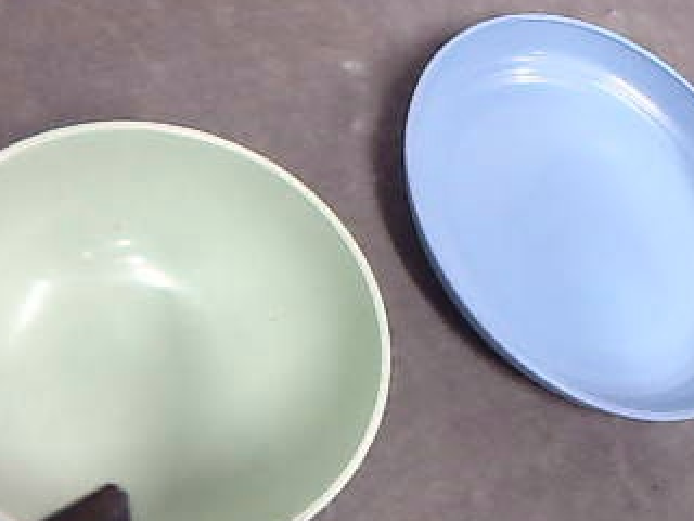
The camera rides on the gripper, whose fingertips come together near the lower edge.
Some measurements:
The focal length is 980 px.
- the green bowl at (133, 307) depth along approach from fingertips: 202mm
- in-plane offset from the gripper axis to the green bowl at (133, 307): Left 122mm; down 57mm
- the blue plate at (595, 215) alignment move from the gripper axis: Right 46mm; down 63mm
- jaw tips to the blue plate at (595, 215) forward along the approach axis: 326mm
